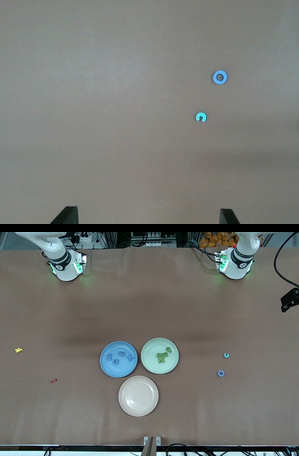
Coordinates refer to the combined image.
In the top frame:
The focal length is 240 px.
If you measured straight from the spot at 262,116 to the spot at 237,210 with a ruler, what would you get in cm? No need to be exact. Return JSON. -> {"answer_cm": 26}
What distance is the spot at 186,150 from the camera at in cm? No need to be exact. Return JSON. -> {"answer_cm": 61}
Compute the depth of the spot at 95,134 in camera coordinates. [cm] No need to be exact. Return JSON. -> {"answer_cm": 63}
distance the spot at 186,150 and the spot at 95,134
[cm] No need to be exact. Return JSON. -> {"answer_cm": 24}
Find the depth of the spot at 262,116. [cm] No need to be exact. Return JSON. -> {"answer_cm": 58}
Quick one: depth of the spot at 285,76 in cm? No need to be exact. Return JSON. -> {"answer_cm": 56}
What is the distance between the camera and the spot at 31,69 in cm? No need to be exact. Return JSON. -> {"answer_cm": 64}
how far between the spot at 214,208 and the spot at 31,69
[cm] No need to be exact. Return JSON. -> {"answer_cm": 60}
